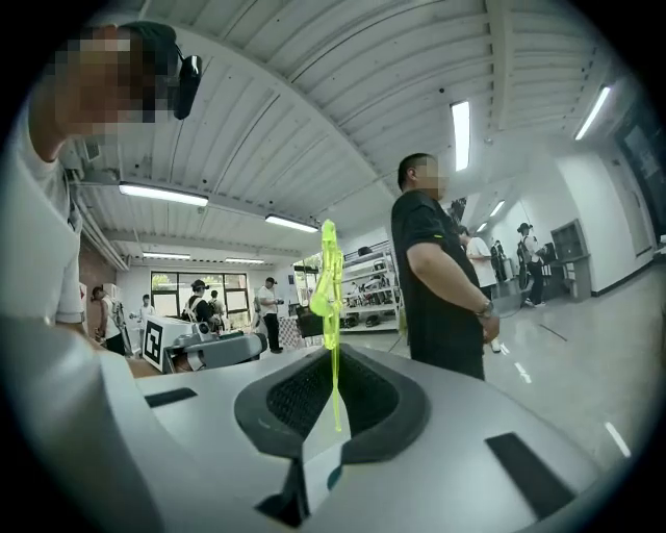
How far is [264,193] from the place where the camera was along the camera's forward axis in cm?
240.4

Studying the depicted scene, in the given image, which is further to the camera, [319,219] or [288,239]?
[288,239]

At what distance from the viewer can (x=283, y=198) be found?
265.1 centimetres

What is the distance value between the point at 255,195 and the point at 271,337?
2.936 metres

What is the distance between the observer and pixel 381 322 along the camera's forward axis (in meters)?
4.074

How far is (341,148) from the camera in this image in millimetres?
1821

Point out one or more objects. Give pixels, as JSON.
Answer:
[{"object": "stick", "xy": [328, 272]}]

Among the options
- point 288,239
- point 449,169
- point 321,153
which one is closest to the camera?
point 321,153

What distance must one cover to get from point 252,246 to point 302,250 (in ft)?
5.611

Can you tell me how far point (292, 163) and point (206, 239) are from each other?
3.148m

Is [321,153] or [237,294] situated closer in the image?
[321,153]

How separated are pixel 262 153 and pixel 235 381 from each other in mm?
2364

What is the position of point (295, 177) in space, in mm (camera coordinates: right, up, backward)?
(-630, 1398, -2214)

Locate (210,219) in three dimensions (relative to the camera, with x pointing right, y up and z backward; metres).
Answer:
(-2.527, 0.975, -2.622)

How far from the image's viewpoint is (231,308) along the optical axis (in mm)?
5154

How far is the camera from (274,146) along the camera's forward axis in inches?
62.73

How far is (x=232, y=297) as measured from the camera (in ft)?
17.170

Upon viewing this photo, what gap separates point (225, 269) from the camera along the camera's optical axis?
16.724 feet
